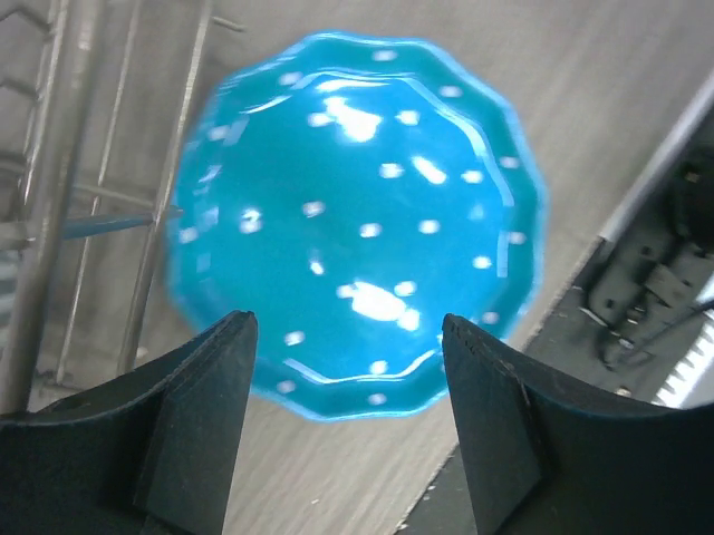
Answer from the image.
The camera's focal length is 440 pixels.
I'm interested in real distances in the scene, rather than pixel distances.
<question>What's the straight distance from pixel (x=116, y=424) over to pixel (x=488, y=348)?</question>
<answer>Close to 8.1 centimetres.</answer>
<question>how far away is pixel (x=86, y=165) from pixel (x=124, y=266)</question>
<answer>Somewhere around 5.2 centimetres.</answer>
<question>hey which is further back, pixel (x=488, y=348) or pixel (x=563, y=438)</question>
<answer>I think pixel (x=488, y=348).</answer>
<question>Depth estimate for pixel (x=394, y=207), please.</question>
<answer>I'd say 23.3 centimetres.</answer>
